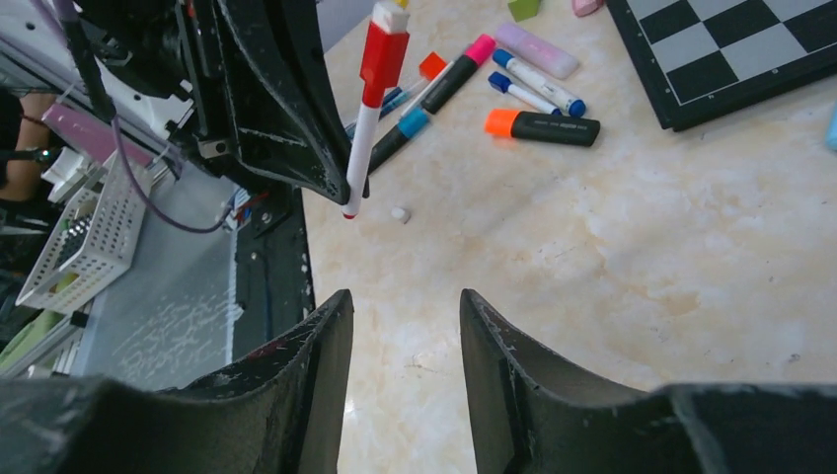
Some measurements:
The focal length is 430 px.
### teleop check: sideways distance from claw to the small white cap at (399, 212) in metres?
0.015 left

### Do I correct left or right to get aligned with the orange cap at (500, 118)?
right

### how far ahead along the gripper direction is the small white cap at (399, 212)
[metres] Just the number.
0.216

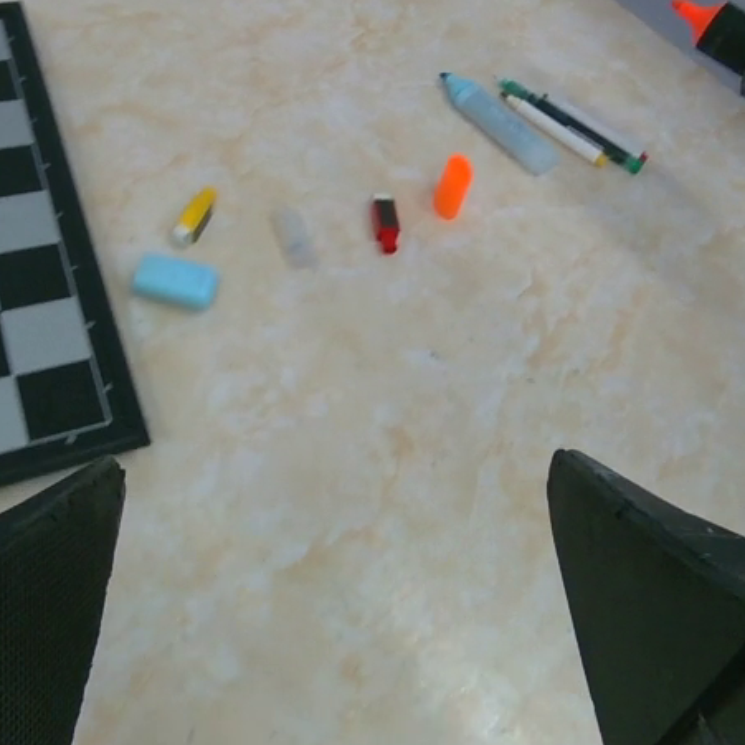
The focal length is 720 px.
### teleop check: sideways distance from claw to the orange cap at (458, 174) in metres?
0.070 right

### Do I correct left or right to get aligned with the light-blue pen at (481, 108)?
right

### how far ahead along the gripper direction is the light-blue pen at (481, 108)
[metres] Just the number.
0.370

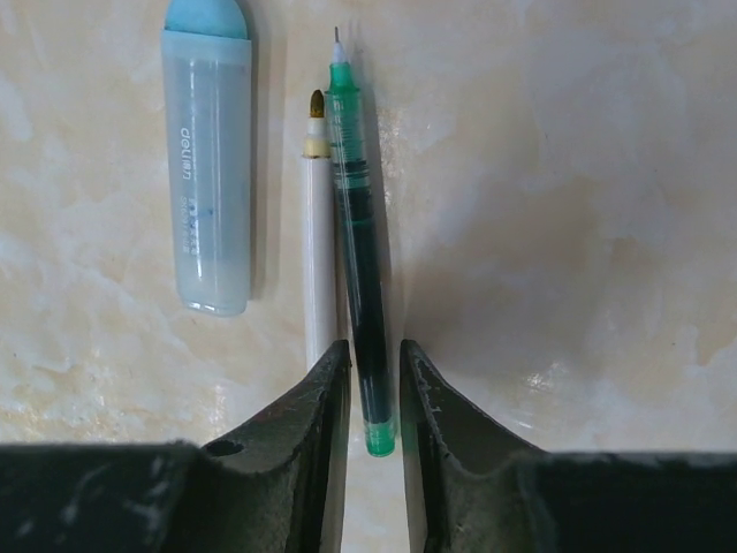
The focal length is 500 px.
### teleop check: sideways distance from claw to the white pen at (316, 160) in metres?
0.015 left

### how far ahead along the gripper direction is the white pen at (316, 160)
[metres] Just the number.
0.027

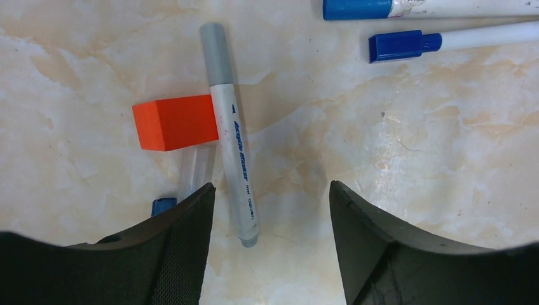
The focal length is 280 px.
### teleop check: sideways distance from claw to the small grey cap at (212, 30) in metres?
0.031 left

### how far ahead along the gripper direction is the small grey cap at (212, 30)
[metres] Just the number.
0.055

